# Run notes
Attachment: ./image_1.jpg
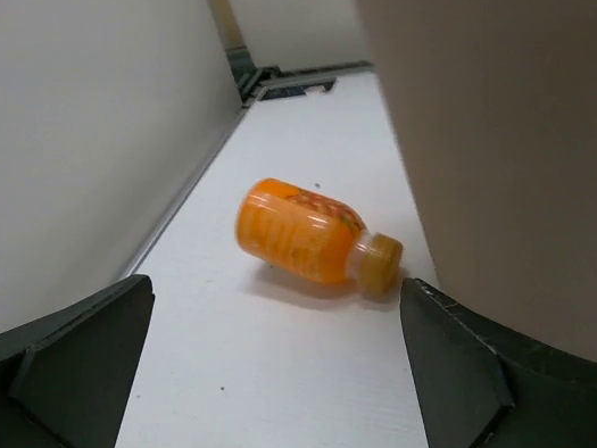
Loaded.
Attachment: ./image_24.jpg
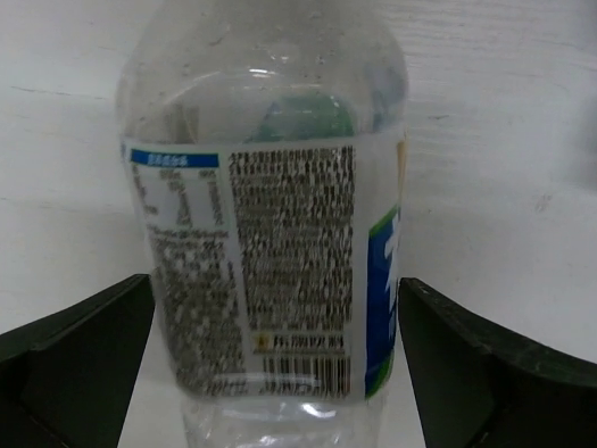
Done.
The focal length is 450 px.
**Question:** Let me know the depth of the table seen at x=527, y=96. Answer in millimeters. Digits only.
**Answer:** 139

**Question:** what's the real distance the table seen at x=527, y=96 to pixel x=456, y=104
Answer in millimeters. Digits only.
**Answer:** 21

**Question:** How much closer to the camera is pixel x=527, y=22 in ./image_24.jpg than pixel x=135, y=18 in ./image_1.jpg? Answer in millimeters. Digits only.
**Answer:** 387

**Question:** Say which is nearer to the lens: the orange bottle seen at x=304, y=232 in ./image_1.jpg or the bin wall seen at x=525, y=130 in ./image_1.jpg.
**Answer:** bin wall

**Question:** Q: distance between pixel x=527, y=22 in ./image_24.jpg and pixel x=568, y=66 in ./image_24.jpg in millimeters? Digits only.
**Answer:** 19

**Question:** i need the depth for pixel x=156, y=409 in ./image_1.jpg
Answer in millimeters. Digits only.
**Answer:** 314

